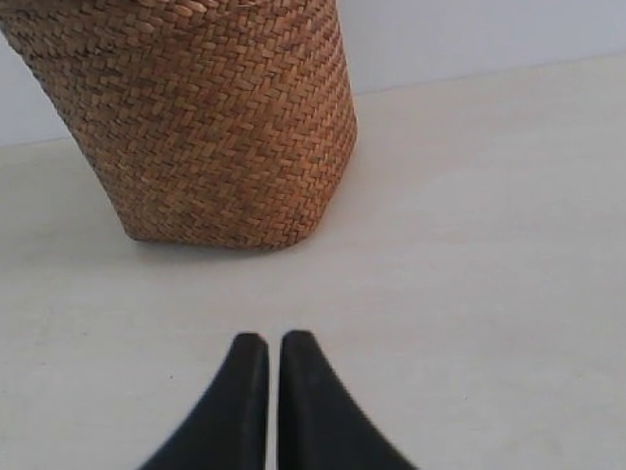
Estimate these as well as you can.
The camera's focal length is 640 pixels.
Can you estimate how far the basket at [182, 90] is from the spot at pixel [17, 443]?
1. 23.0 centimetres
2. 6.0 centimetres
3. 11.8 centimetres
1.
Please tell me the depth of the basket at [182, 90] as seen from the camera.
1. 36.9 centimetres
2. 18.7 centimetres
1.
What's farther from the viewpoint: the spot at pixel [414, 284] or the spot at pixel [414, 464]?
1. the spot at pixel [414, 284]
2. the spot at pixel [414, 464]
1.
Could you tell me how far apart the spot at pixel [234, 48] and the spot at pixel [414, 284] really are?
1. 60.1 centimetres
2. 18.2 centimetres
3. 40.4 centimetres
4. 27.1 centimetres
2.
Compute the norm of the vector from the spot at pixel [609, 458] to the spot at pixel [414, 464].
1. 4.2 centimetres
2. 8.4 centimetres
2.
